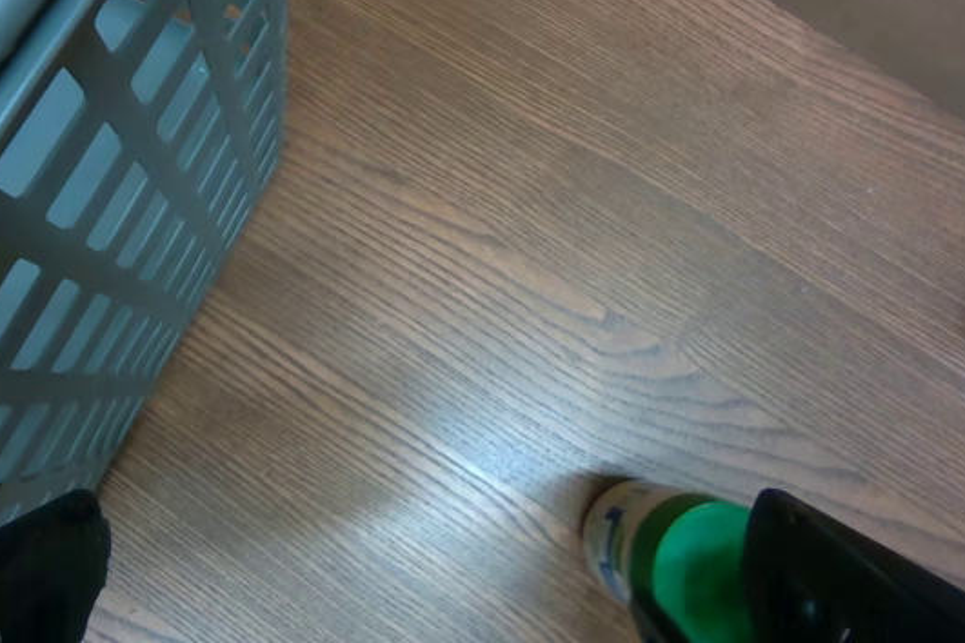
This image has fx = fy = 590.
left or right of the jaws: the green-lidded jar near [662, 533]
right
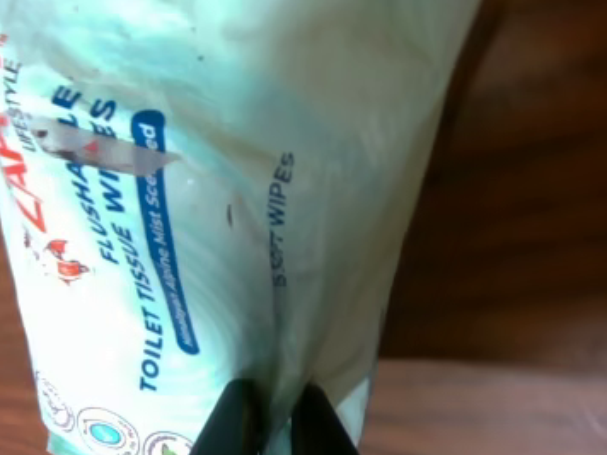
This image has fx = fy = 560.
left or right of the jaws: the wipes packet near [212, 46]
left
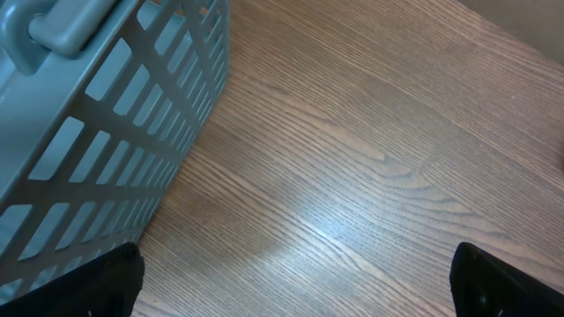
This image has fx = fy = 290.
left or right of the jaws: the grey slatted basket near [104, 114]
left
